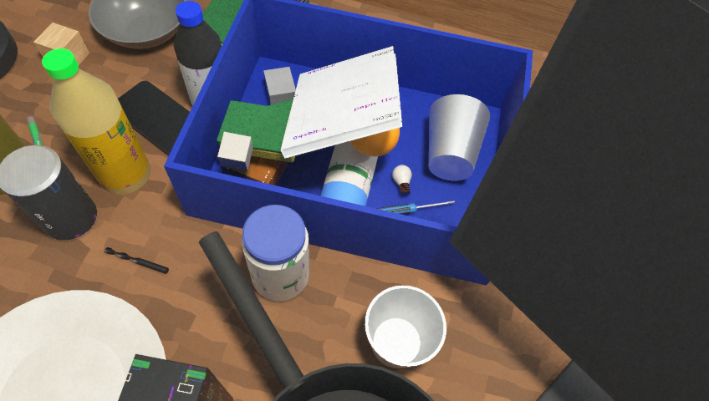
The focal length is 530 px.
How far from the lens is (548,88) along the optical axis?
34.5 cm

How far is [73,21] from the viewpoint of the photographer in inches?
33.64

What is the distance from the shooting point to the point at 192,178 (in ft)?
1.985

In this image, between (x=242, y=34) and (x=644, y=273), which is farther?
(x=242, y=34)

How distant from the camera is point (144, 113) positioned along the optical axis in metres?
0.766

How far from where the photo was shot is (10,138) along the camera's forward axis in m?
0.653

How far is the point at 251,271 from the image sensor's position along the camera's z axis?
0.594m

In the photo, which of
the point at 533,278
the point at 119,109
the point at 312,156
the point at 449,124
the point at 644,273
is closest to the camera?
the point at 644,273

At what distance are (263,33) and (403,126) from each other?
250 millimetres

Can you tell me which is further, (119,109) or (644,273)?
(119,109)

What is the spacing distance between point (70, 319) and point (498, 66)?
637mm

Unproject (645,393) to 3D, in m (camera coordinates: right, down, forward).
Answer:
(0.250, 0.167, 0.459)

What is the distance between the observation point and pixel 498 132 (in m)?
0.792

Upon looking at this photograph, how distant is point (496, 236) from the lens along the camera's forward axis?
495 mm

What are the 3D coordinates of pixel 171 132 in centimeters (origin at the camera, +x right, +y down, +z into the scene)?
(-25.8, -9.6, 75.3)

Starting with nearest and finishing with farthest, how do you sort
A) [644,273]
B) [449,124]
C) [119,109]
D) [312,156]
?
[644,273] < [119,109] < [449,124] < [312,156]

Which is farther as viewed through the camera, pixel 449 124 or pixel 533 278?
pixel 449 124

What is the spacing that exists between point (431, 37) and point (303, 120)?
0.237 metres

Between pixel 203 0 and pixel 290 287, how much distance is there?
0.551 m

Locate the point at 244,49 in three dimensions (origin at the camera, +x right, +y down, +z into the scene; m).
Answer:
(-0.157, -0.215, 0.759)

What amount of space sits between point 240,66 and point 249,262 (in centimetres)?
32.3

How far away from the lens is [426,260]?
65.4 cm

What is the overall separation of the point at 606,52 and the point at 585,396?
456mm
